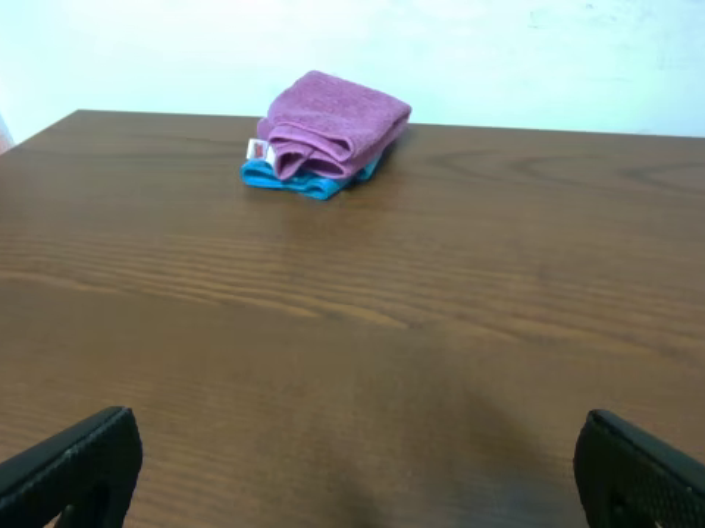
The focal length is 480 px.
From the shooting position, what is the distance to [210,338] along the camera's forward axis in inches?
12.93

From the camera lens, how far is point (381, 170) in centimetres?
51.0

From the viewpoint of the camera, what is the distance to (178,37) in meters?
0.643

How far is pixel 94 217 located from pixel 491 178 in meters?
0.392

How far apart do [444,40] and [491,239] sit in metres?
0.298

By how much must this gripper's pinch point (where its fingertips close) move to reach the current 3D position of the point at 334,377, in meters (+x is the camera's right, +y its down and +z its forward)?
(-0.011, 0.037, 0.203)

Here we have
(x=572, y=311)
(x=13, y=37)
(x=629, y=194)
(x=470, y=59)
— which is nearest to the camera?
(x=572, y=311)

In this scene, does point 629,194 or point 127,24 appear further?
point 127,24

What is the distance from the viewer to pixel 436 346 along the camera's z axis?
31.4cm

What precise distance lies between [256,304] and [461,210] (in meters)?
0.209

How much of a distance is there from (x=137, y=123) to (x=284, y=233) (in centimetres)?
35.6

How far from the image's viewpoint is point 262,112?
0.674 m

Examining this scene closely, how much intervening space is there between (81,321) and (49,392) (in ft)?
0.204

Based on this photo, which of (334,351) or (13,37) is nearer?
(334,351)

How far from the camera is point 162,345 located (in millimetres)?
325

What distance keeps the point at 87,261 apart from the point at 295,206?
187 millimetres

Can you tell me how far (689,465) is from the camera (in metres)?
0.069

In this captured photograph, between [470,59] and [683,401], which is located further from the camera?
[470,59]

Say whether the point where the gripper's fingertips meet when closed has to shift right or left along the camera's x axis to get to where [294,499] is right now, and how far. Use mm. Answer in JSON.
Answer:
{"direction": "left", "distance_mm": 29}

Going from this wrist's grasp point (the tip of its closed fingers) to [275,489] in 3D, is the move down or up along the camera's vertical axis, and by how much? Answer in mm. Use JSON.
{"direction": "down", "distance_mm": 82}

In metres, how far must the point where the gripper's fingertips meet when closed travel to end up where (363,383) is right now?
0.203

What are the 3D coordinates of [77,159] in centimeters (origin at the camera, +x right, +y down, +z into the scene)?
(-32.6, -12.4, 56.2)

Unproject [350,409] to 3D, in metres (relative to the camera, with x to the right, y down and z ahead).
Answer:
(-0.001, 0.086, 0.280)

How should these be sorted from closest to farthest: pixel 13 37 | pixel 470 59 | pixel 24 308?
pixel 24 308 → pixel 470 59 → pixel 13 37

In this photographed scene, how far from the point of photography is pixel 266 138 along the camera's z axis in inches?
17.94

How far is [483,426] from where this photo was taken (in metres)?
0.268

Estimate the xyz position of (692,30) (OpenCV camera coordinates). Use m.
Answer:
(0.365, -0.252, 0.506)
